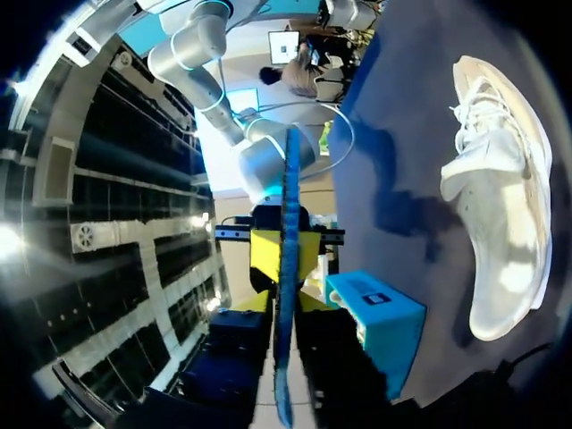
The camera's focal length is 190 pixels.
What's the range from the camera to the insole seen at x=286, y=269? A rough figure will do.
8 cm.

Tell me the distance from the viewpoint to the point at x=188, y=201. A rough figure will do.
517 cm.

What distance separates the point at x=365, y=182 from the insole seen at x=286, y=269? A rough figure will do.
55 cm.

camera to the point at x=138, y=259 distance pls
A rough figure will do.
321 cm.

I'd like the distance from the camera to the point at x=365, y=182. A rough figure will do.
55 cm.

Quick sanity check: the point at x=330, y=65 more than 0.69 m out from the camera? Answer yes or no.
Yes.

